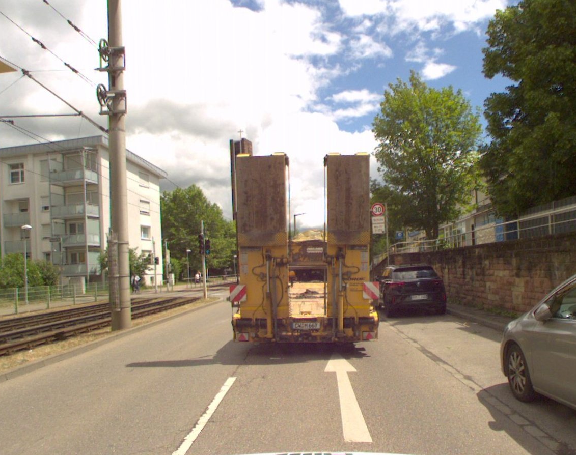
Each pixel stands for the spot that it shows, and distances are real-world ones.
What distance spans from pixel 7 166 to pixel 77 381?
50.2m

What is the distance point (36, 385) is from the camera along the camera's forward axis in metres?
6.75

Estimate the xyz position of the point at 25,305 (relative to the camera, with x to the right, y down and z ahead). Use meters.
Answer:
(-13.73, 4.12, 26.21)

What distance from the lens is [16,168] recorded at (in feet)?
165

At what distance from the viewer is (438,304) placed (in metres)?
14.1

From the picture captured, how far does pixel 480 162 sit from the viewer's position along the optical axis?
19.6 m

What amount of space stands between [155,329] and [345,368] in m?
7.24

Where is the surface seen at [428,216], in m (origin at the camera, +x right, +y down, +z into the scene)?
(7.12, -0.52, 24.72)

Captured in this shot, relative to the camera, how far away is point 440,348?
8.64 m

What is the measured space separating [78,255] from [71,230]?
8.10 feet

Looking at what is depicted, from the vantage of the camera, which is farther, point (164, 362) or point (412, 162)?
point (412, 162)

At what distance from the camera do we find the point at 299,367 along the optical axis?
7.67 meters

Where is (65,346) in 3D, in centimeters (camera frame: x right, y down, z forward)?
(-484, 260, 1082)

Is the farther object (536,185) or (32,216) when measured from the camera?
(32,216)

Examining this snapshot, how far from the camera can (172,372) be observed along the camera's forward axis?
24.1 ft

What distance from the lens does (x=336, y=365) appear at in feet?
25.0

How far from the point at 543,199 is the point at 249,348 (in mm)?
12153

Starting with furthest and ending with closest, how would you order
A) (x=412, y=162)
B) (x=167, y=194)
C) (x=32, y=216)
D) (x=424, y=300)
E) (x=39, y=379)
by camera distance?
(x=167, y=194) > (x=32, y=216) > (x=412, y=162) > (x=424, y=300) > (x=39, y=379)

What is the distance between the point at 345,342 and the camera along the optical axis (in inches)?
353

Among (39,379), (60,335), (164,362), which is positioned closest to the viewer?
(39,379)

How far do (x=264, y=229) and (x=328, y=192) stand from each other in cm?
126

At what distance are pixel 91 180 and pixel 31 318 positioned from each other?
28288 mm

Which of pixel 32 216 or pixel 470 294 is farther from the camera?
pixel 32 216
